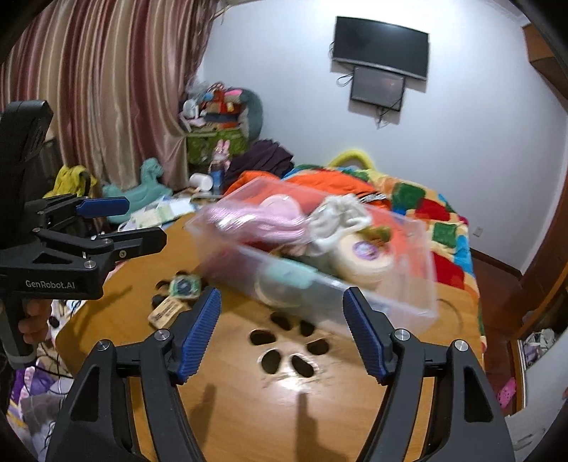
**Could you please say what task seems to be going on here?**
Picking up or sorting small objects

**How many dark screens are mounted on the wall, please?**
Two screens

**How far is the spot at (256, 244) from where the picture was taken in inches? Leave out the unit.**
8.8

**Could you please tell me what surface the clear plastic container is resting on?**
It is resting on a wooden table.

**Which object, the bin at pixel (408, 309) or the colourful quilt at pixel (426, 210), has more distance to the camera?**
colourful quilt

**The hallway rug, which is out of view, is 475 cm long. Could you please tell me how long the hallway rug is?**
The hallway rug is 475 cm long.

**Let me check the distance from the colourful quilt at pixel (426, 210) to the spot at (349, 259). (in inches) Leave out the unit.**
29.1

